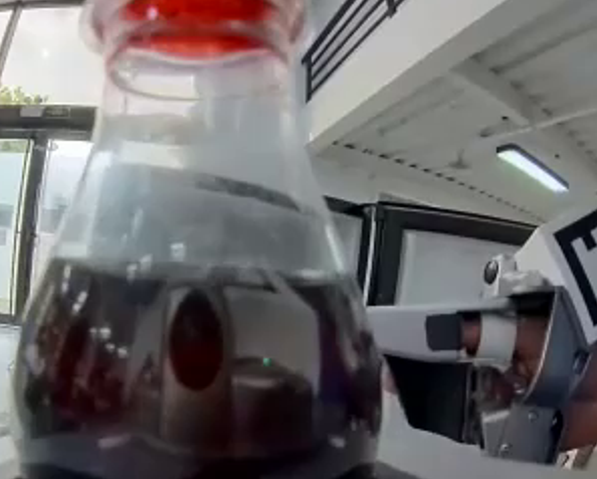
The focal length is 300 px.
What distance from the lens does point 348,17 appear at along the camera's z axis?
8.966ft

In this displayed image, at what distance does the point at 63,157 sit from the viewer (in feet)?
8.790

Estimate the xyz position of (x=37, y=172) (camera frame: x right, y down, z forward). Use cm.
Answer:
(-279.5, -87.4, 252.7)

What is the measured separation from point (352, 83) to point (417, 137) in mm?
1019

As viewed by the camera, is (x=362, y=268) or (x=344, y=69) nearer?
(x=362, y=268)

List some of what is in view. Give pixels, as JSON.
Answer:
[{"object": "bottle", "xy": [193, 367]}]

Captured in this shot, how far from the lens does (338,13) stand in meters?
2.910

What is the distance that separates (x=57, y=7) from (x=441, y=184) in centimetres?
550.3

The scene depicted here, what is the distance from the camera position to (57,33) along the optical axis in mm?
2632

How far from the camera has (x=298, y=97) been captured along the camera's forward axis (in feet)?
11.588

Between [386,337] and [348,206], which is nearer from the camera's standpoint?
[386,337]

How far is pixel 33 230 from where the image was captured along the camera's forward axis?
2.488 metres

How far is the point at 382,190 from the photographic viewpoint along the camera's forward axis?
392.2cm

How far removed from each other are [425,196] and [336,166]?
4.429 ft

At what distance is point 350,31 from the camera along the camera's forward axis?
268.7 centimetres

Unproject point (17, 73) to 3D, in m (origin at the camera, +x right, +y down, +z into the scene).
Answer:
(-3.106, -2.205, 2.411)

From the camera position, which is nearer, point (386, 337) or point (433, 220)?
point (386, 337)

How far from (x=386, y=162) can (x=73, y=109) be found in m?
3.772
